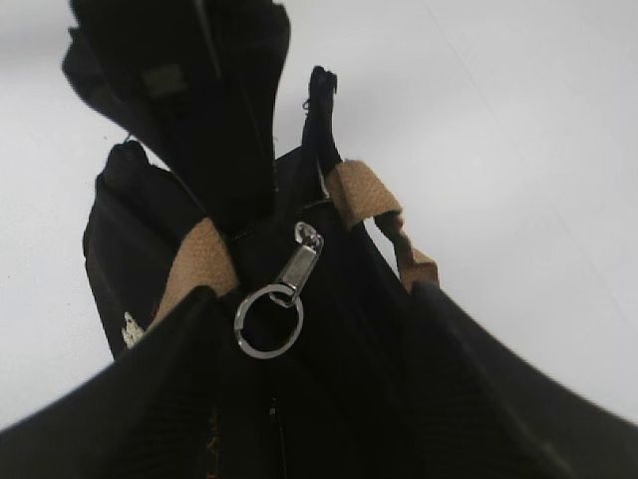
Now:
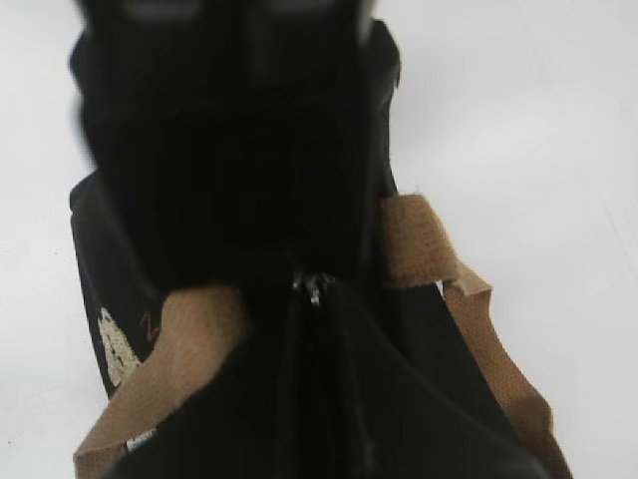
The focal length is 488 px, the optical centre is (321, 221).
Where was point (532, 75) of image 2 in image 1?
[476, 99]
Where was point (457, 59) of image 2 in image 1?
[407, 94]
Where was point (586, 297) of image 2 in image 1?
[555, 285]
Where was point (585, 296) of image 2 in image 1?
[554, 284]
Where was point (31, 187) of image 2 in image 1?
[58, 245]
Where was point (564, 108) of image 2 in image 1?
[509, 123]
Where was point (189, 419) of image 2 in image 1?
on the gripper
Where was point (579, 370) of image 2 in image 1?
[559, 352]
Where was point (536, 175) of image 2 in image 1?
[492, 183]
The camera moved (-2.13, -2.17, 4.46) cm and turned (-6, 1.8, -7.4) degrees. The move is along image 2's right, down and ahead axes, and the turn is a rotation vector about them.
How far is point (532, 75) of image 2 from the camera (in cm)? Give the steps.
Match in image 1: (476, 99)
Lens distortion: small
Without the rotation = (476, 99) rotated by (6, -1.8, 7.4) degrees = (482, 65)
Disparity in x = 482 - 532 = -50 px
Pixels from centre = 482 - 321 = 161 px
Depth = (focal length * move right - pixels from centre * move ahead) / disparity = (488 * (-2.13) - 161 * 4.46) / (-50) = (-1039.44 - 718.06) / (-50) = -1757.5 / (-50) = 35.1 cm
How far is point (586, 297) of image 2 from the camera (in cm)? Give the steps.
Match in image 1: (555, 285)
Lens distortion: small
Without the rotation = (555, 285) rotated by (6, -1.8, 7.4) degrees = (527, 261)
Disparity in x = 527 - 586 = -59 px
Pixels from centre = 527 - 321 = 206 px
Depth = (focal length * move right - pixels from centre * move ahead) / disparity = (488 * (-2.13) - 206 * 4.46) / (-59) = (-1039.44 - 918.76) / (-59) = -1958.2 / (-59) = 33.2 cm
